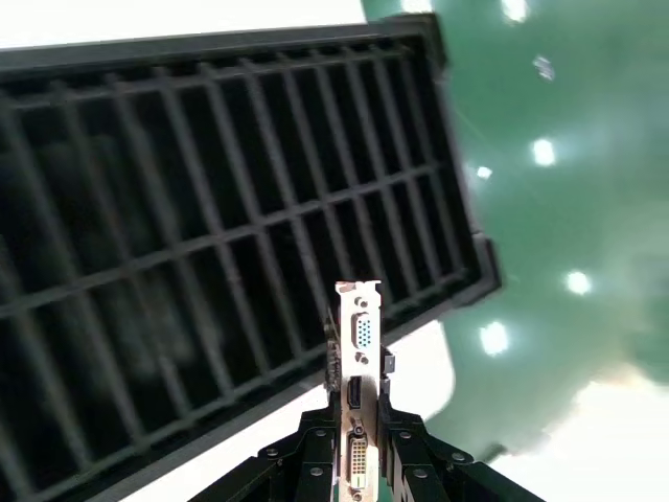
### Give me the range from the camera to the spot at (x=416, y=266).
Approximately 51.0 cm

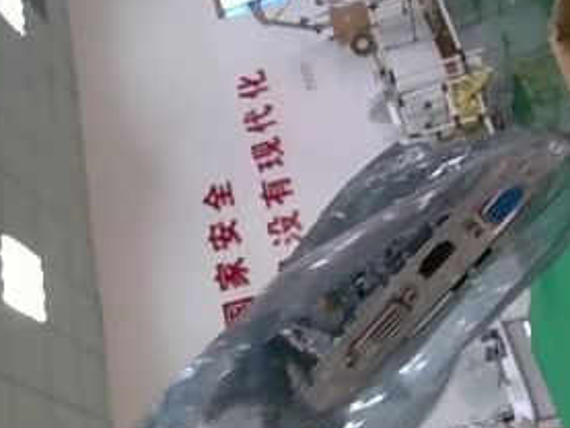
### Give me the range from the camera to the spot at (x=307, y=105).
Approximately 698.8 cm

